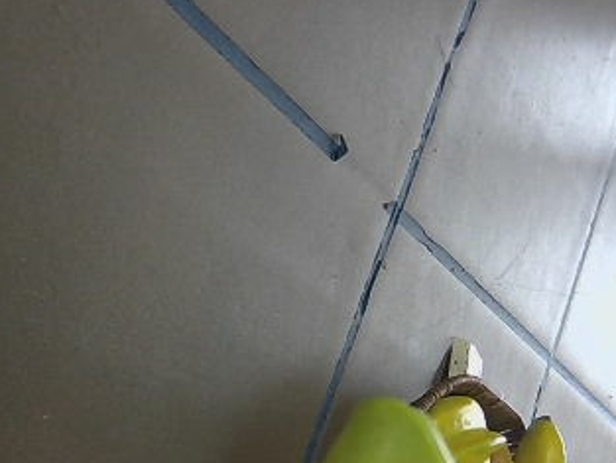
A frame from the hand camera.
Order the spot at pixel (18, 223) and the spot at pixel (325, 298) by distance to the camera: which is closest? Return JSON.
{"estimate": "spot at pixel (18, 223)"}
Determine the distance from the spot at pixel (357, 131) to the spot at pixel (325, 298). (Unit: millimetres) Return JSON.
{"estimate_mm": 106}
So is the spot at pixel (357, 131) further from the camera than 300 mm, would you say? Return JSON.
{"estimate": true}
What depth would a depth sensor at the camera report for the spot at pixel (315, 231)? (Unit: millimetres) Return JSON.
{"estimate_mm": 551}
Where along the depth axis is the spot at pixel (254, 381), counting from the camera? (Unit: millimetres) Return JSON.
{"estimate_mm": 527}
